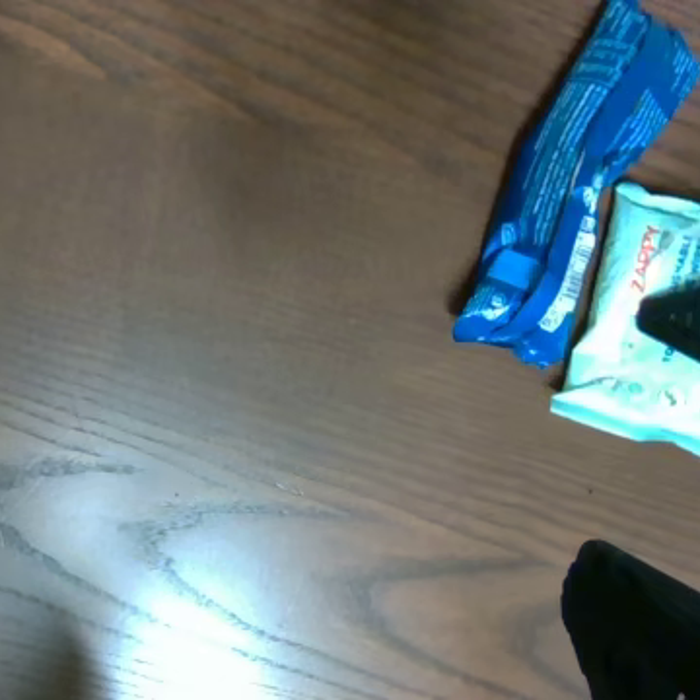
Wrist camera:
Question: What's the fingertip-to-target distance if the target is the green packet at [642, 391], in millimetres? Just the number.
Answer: 301

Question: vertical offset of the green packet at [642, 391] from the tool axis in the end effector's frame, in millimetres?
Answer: 88 down

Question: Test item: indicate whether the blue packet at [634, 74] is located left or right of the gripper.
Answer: right

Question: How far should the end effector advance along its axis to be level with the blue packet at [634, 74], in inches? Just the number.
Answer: 9.9

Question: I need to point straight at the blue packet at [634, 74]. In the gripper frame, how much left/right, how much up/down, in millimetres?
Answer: 176 right / 60 up

